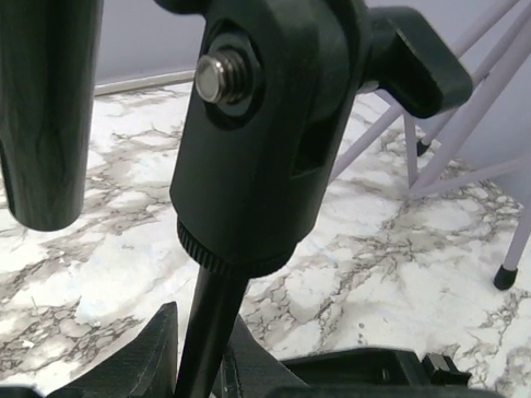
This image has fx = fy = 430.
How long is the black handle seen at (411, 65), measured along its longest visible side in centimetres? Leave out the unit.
1.7
